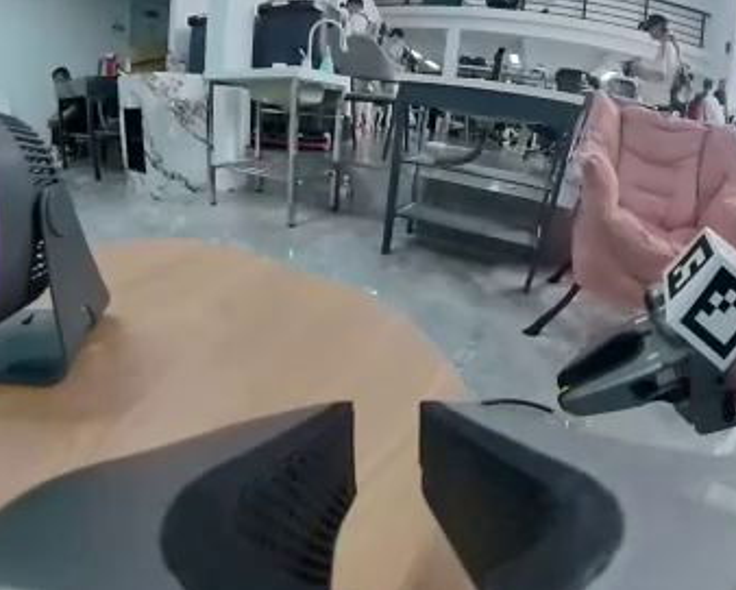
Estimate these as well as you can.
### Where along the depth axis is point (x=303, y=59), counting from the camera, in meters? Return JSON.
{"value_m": 1.63}

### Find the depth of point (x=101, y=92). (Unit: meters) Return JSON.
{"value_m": 1.94}

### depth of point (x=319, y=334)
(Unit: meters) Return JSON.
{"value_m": 0.27}

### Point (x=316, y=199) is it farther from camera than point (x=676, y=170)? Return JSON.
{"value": true}

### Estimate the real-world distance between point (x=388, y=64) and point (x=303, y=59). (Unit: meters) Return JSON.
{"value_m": 0.53}

